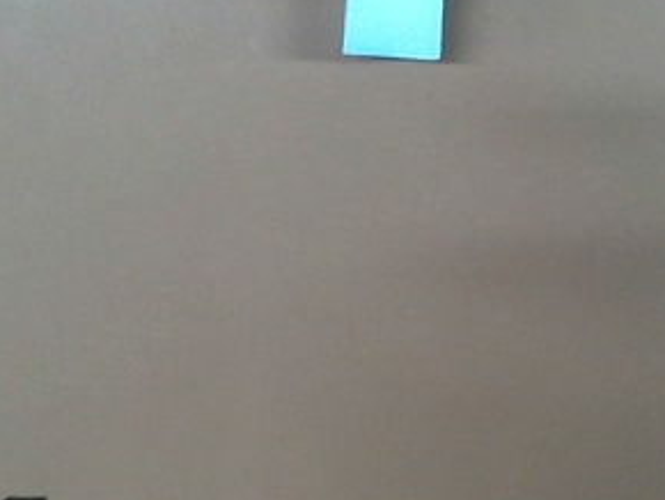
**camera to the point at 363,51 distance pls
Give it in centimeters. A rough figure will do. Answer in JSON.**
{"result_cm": 52}

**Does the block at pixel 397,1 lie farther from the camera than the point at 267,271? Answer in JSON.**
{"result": false}

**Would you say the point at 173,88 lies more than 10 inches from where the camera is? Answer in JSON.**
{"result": true}

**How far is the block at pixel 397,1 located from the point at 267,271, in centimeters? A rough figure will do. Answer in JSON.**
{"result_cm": 21}

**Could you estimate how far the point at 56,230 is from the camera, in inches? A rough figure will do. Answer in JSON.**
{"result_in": 24}

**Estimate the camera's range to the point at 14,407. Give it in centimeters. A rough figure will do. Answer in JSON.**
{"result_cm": 65}

